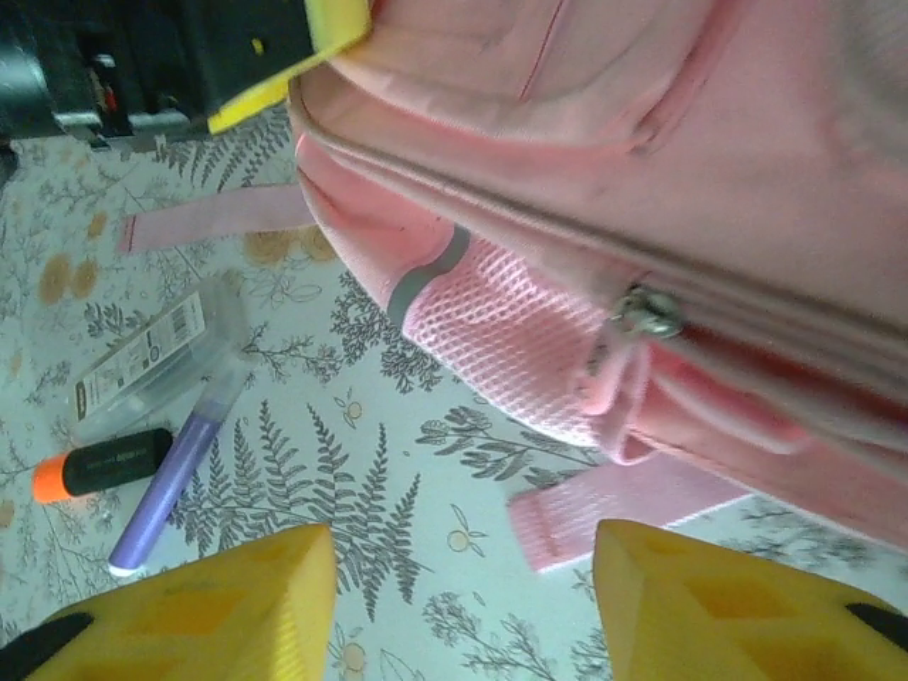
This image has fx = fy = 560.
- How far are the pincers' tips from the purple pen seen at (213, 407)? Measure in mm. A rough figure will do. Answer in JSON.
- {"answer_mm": 220}
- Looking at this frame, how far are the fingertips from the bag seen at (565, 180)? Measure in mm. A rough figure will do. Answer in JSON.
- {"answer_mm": 96}
